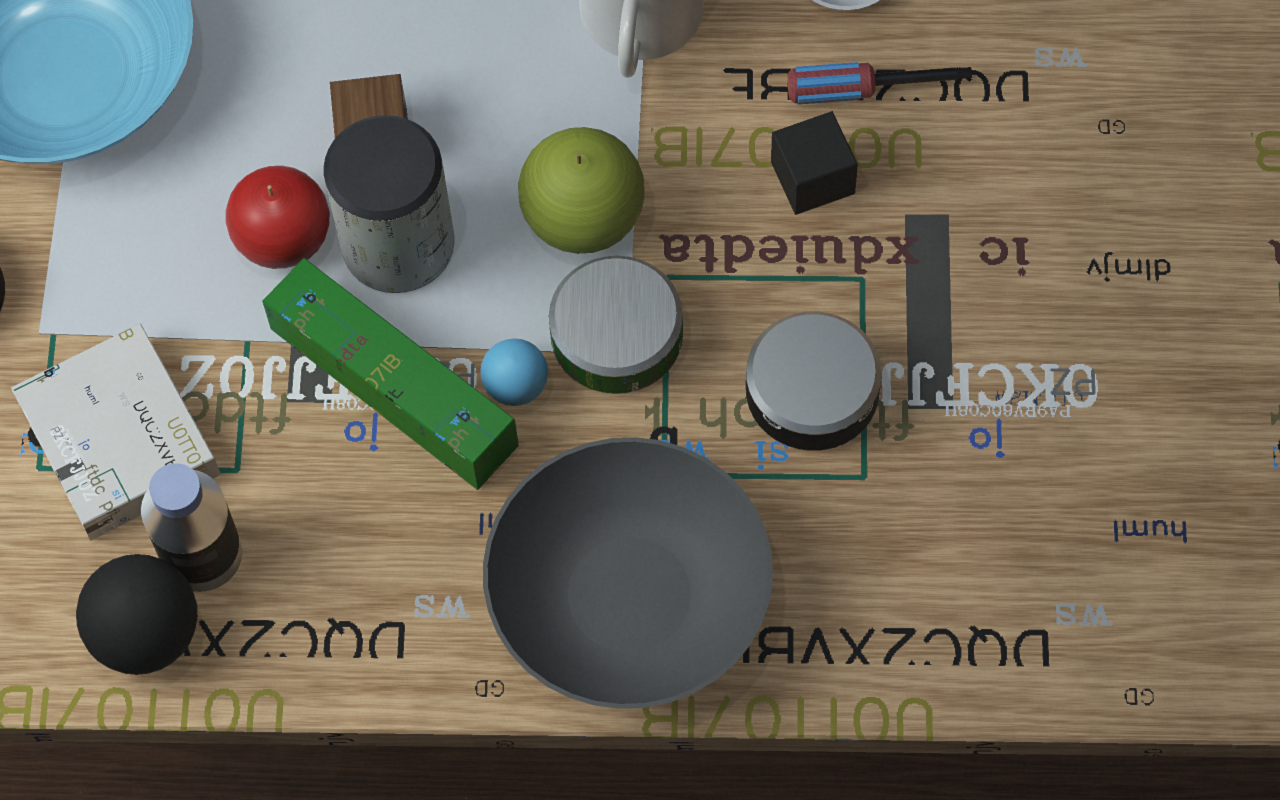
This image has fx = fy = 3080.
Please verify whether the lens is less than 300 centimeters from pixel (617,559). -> yes
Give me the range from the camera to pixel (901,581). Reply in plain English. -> Seen from the camera, pixel (901,581) lies at a depth of 191 centimeters.
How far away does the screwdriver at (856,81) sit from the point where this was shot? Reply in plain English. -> In camera coordinates, the screwdriver at (856,81) has a depth of 203 centimeters.
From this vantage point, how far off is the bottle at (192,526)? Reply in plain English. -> The depth of the bottle at (192,526) is 184 centimeters.
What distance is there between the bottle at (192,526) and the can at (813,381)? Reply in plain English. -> A string stretched from the bottle at (192,526) to the can at (813,381) would measure 40 centimeters.
